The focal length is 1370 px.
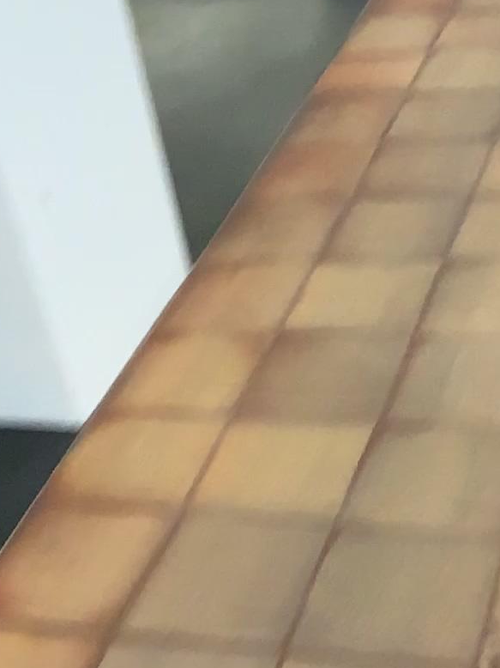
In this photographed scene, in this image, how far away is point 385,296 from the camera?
246cm

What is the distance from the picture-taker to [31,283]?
216 cm

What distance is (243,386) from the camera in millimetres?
2302

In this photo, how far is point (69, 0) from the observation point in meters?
2.22

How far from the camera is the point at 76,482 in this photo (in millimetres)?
2160

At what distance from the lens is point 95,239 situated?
235cm

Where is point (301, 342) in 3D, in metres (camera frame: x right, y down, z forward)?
(0.09, 0.01, 2.39)

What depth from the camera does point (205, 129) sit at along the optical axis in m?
3.24

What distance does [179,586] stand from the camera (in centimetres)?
192

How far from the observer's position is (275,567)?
1.91 metres
